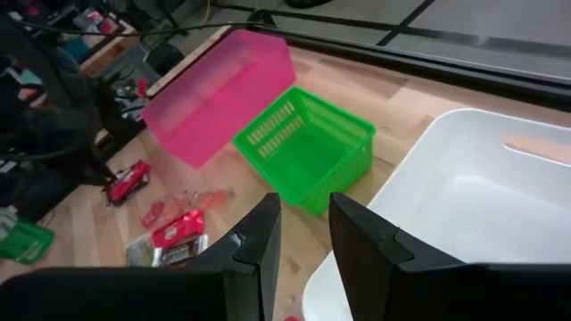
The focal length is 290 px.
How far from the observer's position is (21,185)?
1.882ft

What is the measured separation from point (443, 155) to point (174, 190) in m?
0.38

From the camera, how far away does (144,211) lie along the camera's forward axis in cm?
45.9

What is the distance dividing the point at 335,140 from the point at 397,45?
5.589ft

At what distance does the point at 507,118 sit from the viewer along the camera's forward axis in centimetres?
20.0

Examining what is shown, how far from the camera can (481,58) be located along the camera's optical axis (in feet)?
4.74

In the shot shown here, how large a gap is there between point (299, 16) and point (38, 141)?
268.5 centimetres

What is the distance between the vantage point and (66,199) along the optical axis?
2.011 ft

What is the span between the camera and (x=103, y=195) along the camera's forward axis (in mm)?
552

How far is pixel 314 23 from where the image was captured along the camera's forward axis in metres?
2.45

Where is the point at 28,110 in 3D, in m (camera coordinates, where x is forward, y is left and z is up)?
(0.382, 0.340, 0.065)

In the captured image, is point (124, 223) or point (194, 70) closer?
point (124, 223)

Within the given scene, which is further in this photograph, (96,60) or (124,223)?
(96,60)

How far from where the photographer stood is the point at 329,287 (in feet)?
0.64

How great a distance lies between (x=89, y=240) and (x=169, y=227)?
0.644 feet

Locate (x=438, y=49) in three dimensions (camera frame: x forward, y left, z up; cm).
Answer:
(161.6, -86.3, 61.4)

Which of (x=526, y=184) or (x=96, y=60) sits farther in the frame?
(x=96, y=60)
